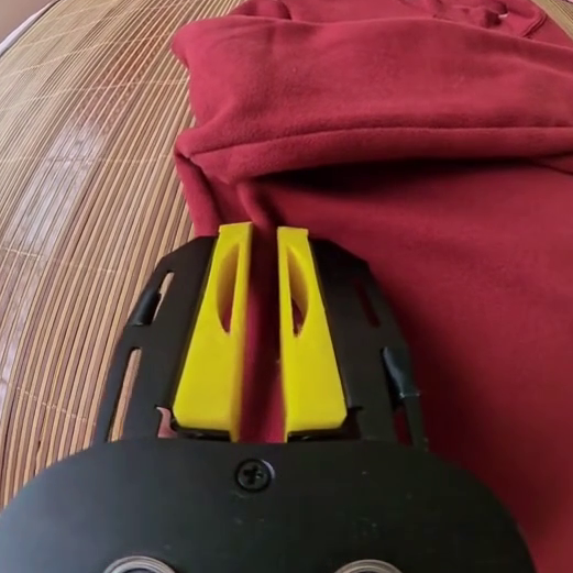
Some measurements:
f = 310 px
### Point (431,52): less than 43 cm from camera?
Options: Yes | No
Yes

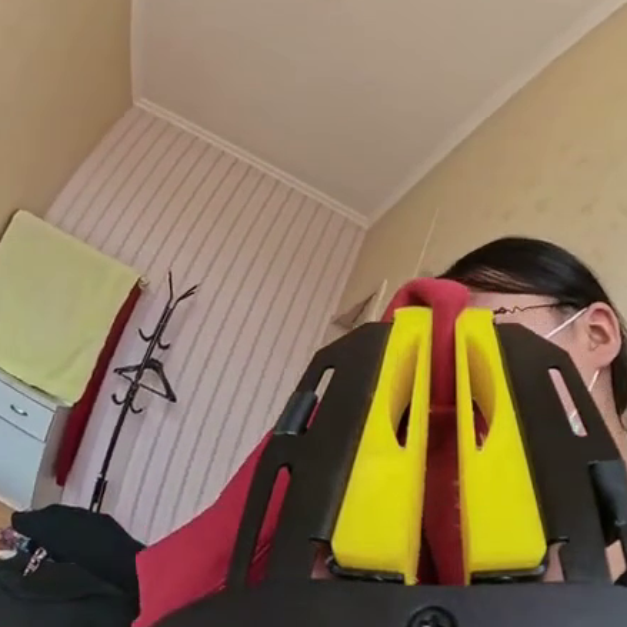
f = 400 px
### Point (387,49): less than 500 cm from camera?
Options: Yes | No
Yes

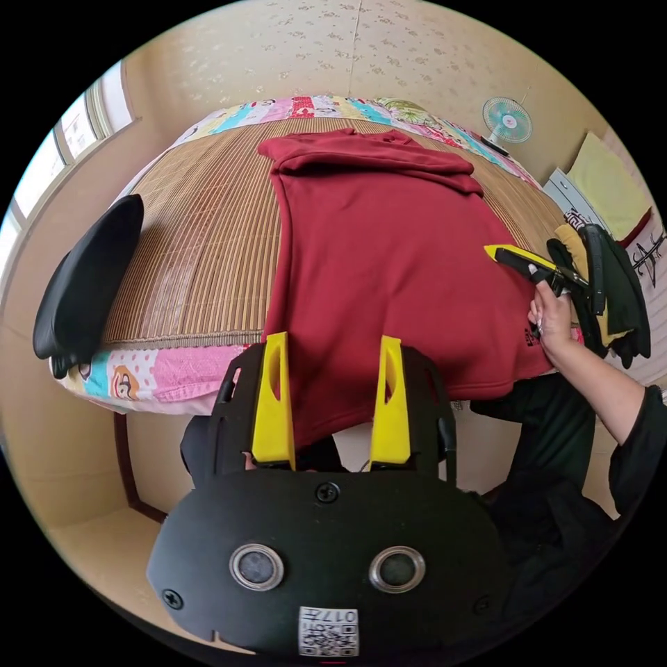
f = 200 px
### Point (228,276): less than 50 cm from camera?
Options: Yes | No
Yes

